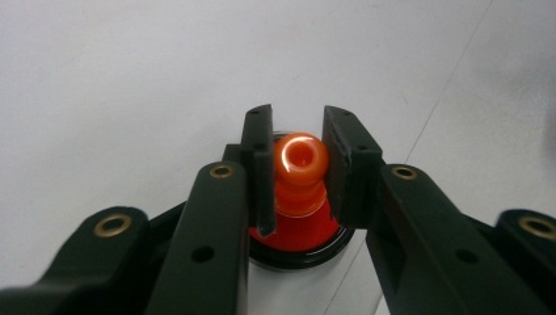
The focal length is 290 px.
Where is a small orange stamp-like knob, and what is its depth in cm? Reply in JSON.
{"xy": [299, 150], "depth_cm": 10.1}
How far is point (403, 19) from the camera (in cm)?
24.8
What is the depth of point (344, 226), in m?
0.088
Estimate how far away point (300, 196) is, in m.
0.102
